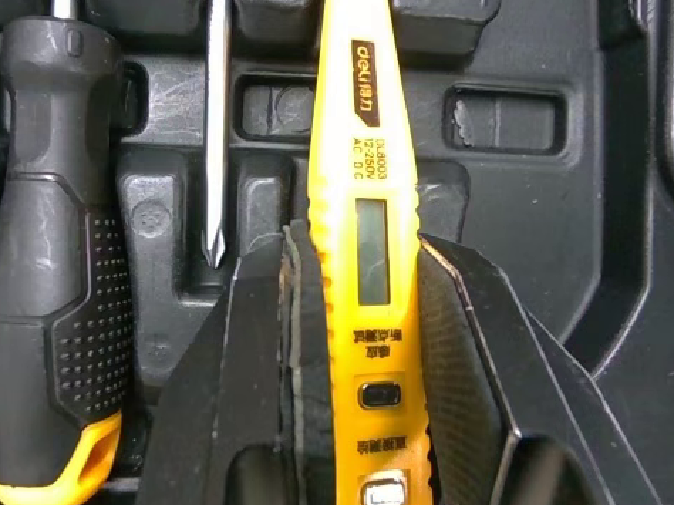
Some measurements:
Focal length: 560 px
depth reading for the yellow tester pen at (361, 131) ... 9.3 centimetres.
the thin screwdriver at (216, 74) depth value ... 10.5 centimetres.
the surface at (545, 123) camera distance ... 12.3 centimetres.
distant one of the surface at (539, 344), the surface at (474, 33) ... The surface at (474, 33).
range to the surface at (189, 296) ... 10.3 centimetres.
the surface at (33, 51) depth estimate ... 9.6 centimetres.
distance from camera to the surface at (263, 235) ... 10.6 centimetres.
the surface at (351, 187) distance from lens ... 9.1 centimetres.
